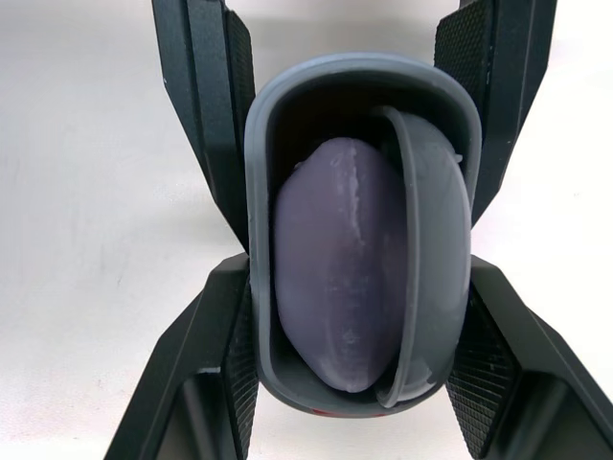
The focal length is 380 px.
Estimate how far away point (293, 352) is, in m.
0.073
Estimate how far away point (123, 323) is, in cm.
13.2
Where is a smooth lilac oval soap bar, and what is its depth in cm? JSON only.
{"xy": [339, 211], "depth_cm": 5.6}
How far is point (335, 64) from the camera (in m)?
0.060
